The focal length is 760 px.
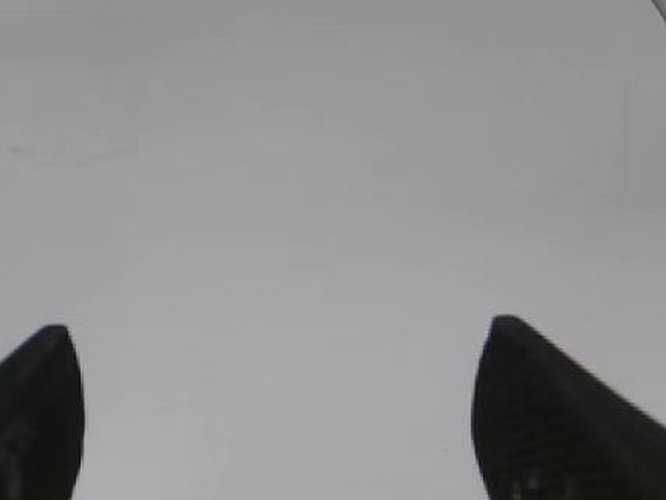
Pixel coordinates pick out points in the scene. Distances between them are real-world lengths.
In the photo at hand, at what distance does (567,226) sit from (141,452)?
0.784ft

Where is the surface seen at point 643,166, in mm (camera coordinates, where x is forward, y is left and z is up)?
(428, -170, 46)

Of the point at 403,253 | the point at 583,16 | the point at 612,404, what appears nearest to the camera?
the point at 612,404

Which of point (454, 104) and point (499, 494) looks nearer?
point (499, 494)

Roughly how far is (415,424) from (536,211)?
140mm

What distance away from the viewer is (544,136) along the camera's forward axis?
17.34 inches

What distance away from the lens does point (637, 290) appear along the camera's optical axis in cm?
38.0

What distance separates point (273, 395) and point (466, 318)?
0.100m

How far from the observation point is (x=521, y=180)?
0.421 meters

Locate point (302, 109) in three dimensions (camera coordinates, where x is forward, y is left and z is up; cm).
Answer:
(45.2, 1.8, 8.5)

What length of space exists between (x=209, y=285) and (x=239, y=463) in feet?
0.302

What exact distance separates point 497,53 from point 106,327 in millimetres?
293

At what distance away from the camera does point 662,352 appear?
1.184 feet

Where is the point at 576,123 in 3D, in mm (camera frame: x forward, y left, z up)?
(447, -140, 73)

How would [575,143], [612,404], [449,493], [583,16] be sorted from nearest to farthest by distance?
[612,404] < [449,493] < [575,143] < [583,16]

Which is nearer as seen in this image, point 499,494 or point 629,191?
point 499,494

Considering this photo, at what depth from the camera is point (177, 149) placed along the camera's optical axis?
0.431 meters

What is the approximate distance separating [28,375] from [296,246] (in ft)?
0.972

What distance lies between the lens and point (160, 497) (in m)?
0.316

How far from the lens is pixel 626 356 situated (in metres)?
0.359

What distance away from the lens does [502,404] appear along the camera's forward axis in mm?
112

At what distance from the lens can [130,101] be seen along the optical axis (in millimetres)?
454

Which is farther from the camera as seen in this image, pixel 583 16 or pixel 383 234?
pixel 583 16
